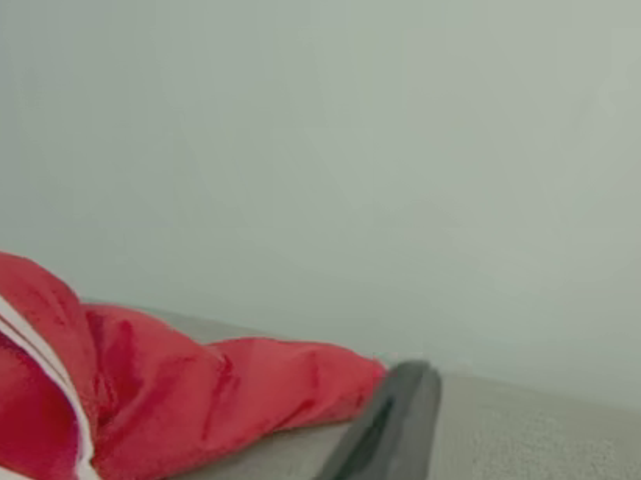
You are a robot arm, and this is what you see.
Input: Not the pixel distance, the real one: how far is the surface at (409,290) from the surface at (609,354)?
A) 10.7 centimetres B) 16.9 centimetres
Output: B
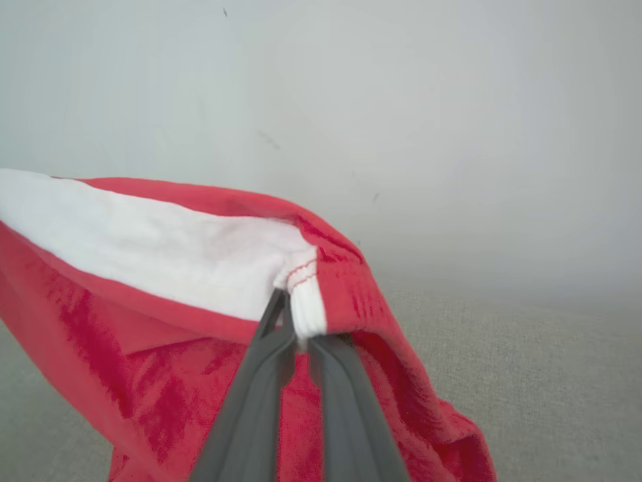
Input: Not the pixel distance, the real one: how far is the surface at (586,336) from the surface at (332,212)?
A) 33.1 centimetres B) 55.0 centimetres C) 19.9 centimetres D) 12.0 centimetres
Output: A
